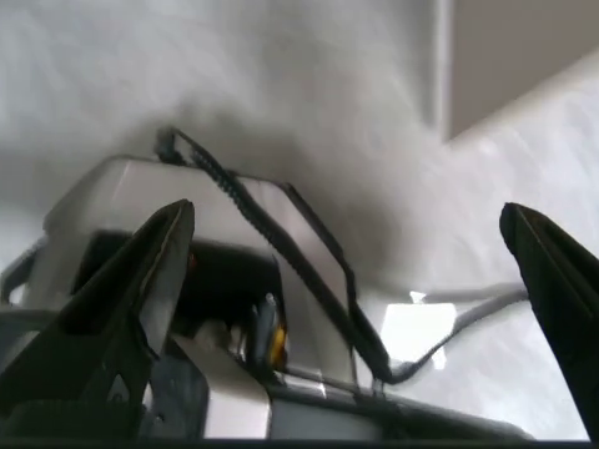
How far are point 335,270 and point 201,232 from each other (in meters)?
0.177

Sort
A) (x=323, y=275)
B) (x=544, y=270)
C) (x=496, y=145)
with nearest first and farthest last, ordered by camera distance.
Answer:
(x=544, y=270) → (x=323, y=275) → (x=496, y=145)

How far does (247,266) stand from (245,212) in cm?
6.8

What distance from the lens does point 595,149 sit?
696 mm

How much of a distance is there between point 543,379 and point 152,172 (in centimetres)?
76.7

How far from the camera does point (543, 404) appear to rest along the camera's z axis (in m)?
0.747

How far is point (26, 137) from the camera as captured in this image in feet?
2.848

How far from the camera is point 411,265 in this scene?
76.3 centimetres

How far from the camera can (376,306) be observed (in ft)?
2.562

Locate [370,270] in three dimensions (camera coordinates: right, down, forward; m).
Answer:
(0.134, 0.087, 0.776)

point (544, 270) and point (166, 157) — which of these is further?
point (166, 157)

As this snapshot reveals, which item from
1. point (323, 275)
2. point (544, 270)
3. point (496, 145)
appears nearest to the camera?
point (544, 270)

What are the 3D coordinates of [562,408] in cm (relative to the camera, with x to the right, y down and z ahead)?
(49.7, 34.9, 74.3)

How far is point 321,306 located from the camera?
0.516 m

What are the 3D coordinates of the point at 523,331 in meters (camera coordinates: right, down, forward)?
(0.417, 0.199, 0.738)

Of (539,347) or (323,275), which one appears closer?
(323,275)

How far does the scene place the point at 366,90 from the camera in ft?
2.478

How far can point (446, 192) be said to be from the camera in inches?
29.16

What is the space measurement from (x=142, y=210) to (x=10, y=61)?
62.2 cm

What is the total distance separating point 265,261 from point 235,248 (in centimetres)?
4.1

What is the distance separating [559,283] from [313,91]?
0.731 meters

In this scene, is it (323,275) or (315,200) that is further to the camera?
(315,200)

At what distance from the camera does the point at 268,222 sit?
20.53 inches
